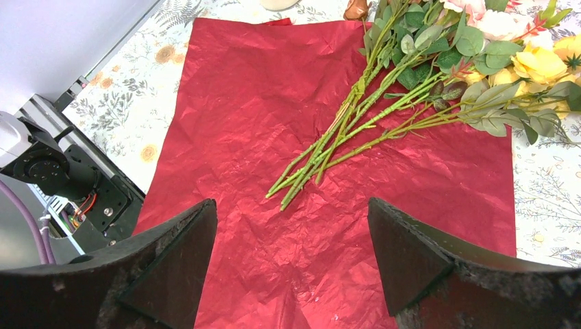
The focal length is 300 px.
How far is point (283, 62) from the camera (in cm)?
52.0
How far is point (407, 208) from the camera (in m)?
0.392
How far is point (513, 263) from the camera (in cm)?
6.7
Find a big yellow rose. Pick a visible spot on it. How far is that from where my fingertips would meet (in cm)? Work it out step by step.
Where the fingertips would meet: pixel (291, 204), depth ≈ 14.9 cm
Big yellow rose: pixel (539, 65), depth ≈ 35.8 cm
Ahead = object depth - fingertip depth = 35.8 - 14.9 = 20.9 cm
Right of the fingertips ≈ 30.2 cm
Down from the fingertips ≈ -14.3 cm
Total distance = √(ahead² + right² + down²) = √(20.9² + 30.2² + (-14.3)²) = 39.4 cm
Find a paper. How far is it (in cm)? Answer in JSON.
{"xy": [269, 78], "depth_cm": 51.2}
